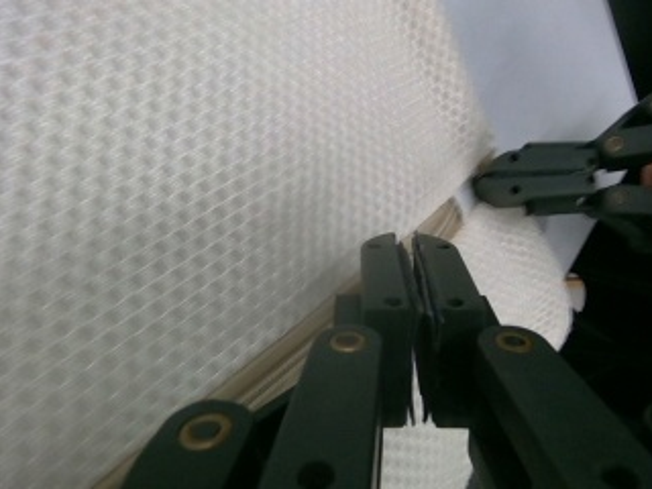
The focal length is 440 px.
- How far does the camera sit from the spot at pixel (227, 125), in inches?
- That's 4.3 inches.
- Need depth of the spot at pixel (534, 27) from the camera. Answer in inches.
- Close to 8.5 inches.
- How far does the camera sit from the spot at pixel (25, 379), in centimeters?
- Roughly 8.1 centimeters.
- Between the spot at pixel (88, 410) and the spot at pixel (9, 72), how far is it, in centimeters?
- approx 6.3 centimeters
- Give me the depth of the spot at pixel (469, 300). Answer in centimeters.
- About 7.8 centimeters.
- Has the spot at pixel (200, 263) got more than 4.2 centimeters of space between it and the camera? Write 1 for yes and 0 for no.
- 1
